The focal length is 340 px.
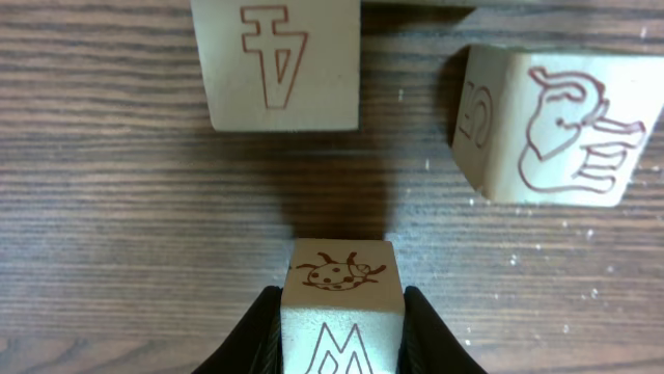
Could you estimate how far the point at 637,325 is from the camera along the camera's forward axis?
12.5cm

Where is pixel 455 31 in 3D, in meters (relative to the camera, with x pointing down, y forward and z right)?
(-0.040, 0.086, 0.031)

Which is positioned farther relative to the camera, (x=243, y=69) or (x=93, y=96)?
(x=93, y=96)

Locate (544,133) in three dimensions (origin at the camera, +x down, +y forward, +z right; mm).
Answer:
(-11, 66, 41)

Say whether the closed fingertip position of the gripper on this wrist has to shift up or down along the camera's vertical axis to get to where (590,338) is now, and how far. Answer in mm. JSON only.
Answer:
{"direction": "down", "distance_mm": 24}

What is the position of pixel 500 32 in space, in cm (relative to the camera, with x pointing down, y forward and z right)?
(-3.9, 8.5, 4.2)

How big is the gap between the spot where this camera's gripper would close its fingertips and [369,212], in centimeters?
3.2

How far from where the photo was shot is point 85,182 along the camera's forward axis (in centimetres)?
11.1

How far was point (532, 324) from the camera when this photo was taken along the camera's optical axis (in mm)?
128

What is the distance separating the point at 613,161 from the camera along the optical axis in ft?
0.220

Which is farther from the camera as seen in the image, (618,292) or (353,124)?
(618,292)

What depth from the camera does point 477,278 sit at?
0.393 feet

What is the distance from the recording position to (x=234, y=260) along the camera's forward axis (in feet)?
0.399

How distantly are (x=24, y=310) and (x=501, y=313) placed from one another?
7.59 inches

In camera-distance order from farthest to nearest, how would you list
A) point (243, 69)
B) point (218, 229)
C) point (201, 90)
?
point (218, 229) → point (201, 90) → point (243, 69)

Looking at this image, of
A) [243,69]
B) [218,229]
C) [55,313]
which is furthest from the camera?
[55,313]

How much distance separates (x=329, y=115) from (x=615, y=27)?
77 mm

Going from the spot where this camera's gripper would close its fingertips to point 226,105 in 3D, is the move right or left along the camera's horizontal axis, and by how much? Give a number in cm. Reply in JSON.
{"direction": "left", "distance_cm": 2.0}

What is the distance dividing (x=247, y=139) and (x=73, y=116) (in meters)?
0.053

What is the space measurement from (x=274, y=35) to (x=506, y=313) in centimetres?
12.5

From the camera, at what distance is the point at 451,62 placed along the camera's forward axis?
0.089m

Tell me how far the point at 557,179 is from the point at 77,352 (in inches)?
7.70

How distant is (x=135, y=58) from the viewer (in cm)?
9.2

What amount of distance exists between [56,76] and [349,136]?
8.6 centimetres

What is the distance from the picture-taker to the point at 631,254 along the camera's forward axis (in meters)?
0.112

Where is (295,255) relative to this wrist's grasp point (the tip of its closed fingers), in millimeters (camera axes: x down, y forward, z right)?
(-14, 5, -10)

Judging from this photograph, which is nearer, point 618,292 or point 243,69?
point 243,69
